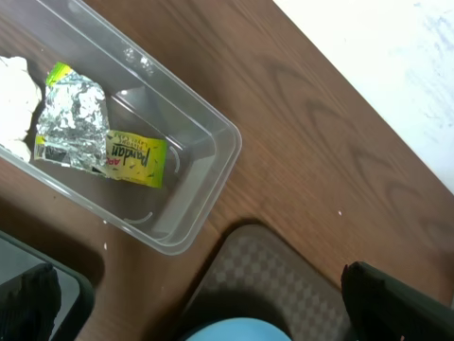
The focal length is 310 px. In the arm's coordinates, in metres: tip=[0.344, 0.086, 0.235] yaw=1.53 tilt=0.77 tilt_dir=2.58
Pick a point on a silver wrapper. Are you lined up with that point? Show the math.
Silver wrapper: at (74, 118)
Spot straight below the gripper: (91, 244)
Error right in the picture ≈ -0.029 m
Error up in the picture ≈ 0.118 m
Picture right, in the arm's axes = (cos(yaw), sin(yaw)) = (cos(1.53), sin(1.53)) = (0.041, 0.999)
Picture up, in the arm's axes = (-sin(yaw), cos(yaw)) = (-0.999, 0.041)
Move = error right * picture right + error up * picture up = -0.029 * (0.041, 0.999) + 0.118 * (-0.999, 0.041) = (-0.119, -0.024) m
Target = tip + move = (0.344, 0.086) + (-0.119, -0.024) = (0.225, 0.062) m
Distance to move = sqrt((-0.119)^2 + (-0.024)^2) = 0.121 m
Lined up (within 0.02 m)? 0.121 >= 0.02, so no
